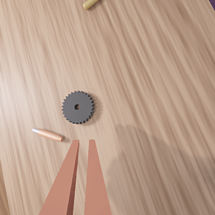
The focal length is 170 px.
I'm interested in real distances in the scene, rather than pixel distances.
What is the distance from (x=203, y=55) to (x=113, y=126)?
0.425 feet

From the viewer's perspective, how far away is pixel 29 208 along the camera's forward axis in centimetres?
21.2

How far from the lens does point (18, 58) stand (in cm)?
24.7

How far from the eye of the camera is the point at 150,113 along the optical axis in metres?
0.200

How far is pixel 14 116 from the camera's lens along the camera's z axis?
235 mm

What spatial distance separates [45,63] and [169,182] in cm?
21.6

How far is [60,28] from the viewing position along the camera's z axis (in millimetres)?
239

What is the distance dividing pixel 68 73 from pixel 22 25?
0.378 feet

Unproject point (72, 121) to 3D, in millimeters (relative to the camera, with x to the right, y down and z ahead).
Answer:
(-43, 17, 208)

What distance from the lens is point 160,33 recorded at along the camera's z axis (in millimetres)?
210

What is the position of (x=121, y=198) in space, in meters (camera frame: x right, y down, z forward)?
(0.016, 0.103, 0.193)

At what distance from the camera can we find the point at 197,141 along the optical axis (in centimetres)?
18.7

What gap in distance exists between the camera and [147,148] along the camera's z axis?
0.641 ft

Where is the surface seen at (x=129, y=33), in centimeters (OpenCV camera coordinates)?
(2.7, -9.5, 21.8)

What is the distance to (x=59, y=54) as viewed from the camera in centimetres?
23.4
